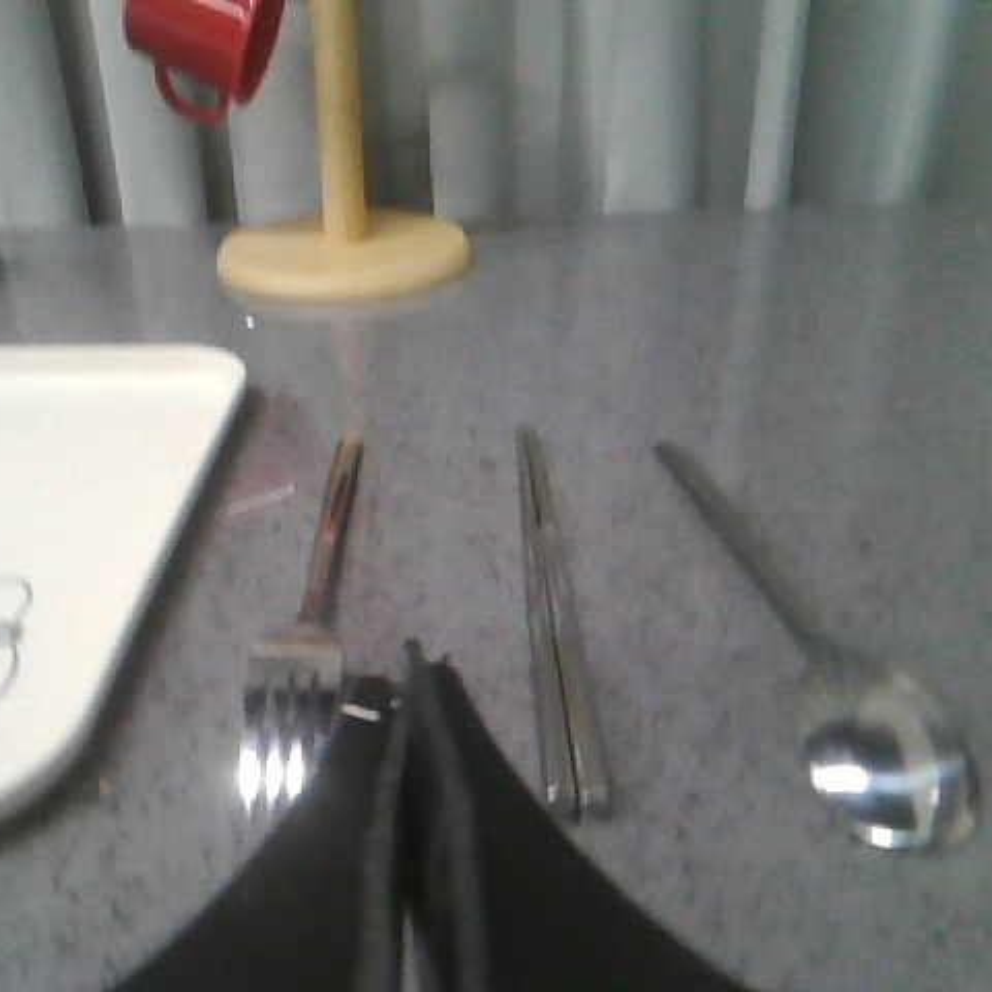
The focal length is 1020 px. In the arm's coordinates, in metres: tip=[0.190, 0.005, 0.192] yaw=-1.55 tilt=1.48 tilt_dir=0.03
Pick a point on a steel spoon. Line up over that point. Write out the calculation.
Steel spoon: at (885, 753)
Where the gripper would land: below the picture
Error right in the picture ≈ 0.099 m
Error up in the picture ≈ 0.088 m
Picture right, in the arm's axes = (cos(yaw), sin(yaw)) = (cos(-1.55), sin(-1.55)) = (0.021, -1.000)
Picture up, in the arm's axes = (-sin(yaw), cos(yaw)) = (1.000, 0.021)
Move = error right · picture right + error up · picture up = 0.099 · (0.021, -1.000) + 0.088 · (1.000, 0.021) = (0.090, -0.097) m
Goal = tip + move = (0.190, 0.005) + (0.090, -0.097) = (0.280, -0.092) m
Distance to move = √(0.090² + (-0.097)²) = 0.132 m
Lined up before the move (within 0.02 m)? 0.132 ≥ 0.02, so no
